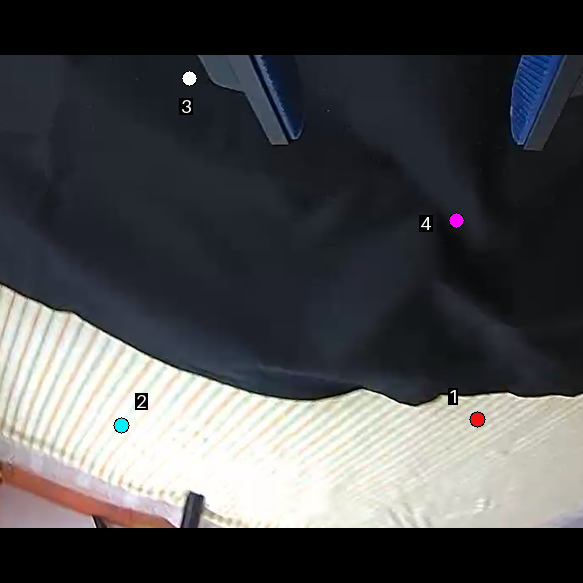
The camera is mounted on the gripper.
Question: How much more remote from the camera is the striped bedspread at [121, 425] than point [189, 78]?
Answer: 17.9 cm

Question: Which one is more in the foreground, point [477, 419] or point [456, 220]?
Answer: point [456, 220]

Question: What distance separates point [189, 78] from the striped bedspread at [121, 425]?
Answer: 26.2 cm

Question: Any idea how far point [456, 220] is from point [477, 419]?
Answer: 18.1 cm

